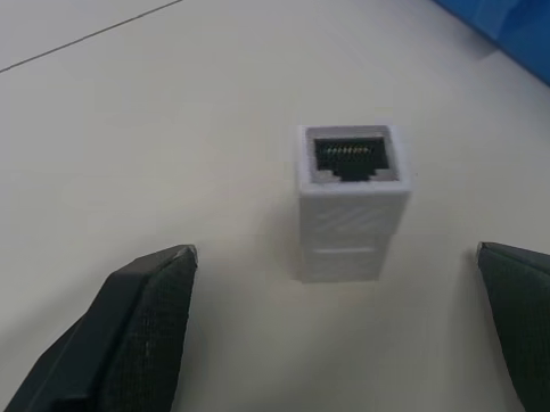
Which is nearest the camera out of the point at (415, 17) and the point at (255, 297)? -> The point at (255, 297).
How far does the untouched white coupler seen at (352, 200) lie from the point of view of this shot? -> 8.2 cm.
How far are the point at (255, 297) and the untouched white coupler seen at (352, 200) from each other? -> 3.4 cm.
Camera distance of the point at (387, 394)? -> 8.9 cm.
Estimate the camera's range to the point at (153, 306). -> 7.5 cm.
What's the spatial distance between the point at (261, 313) and the point at (415, 17)? -> 12.7 cm.
Can you estimate how far the point at (387, 394) is from the point at (153, 306)? -> 5.0 cm.
